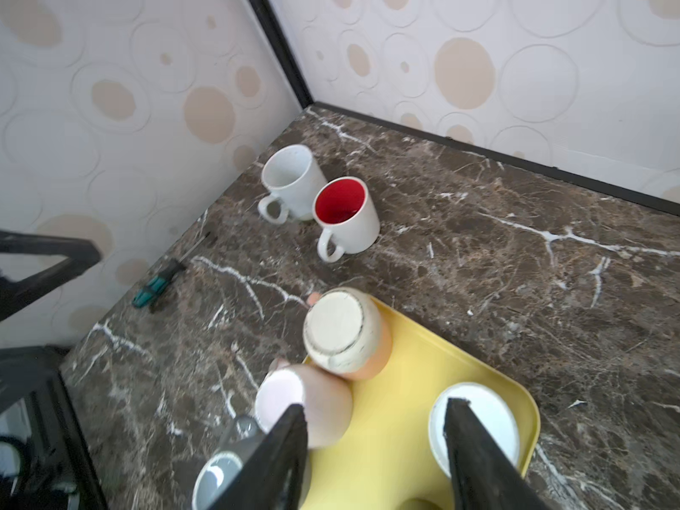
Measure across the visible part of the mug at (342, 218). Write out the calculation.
True size ≈ 10.9 cm
Opposite edges: (330, 182), (354, 253)
Size in the image = √((354 - 330)² + (253 - 182)²) = 75 px
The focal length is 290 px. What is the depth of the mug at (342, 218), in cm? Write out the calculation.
Depth = focal length × true size / size in the image = 290 × 10.9 / 75 = 42.1 cm
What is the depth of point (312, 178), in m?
0.460
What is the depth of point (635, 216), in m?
0.375
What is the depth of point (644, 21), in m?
0.291
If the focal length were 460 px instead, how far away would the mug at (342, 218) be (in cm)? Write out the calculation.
Depth = focal length × true size / size in the image = 460 × 10.9 / 75 = 66.9 cm
